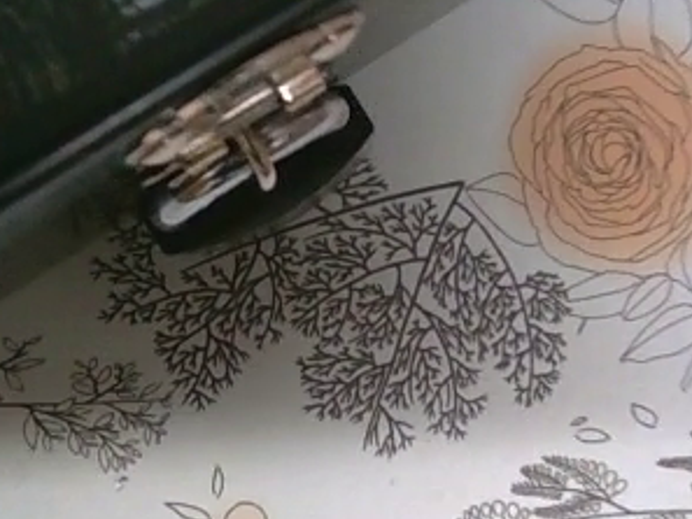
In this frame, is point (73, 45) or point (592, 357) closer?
point (73, 45)

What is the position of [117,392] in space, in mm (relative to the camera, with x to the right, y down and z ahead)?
(-37, 22, 146)

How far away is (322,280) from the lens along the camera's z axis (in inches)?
6.02

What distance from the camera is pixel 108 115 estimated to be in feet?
0.21

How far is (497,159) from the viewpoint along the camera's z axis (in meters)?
0.16

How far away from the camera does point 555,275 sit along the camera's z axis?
0.527 ft

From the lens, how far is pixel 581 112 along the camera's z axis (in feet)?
0.53

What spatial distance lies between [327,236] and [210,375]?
0.03m

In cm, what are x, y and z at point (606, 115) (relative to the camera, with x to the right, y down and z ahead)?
(4.6, -2.6, 16.4)

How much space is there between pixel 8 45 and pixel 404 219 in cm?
10.1

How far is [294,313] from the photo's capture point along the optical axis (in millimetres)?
152

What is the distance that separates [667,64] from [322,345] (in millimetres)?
80

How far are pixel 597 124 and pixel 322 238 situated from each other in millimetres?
54

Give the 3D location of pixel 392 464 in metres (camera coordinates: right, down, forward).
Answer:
(0.008, 0.035, 0.154)

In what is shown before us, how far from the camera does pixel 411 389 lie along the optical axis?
0.509 feet

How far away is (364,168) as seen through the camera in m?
0.15

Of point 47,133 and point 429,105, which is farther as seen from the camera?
point 429,105

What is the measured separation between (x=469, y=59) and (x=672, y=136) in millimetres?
40

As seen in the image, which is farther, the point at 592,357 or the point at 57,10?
the point at 592,357

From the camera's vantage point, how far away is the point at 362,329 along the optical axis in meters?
0.15
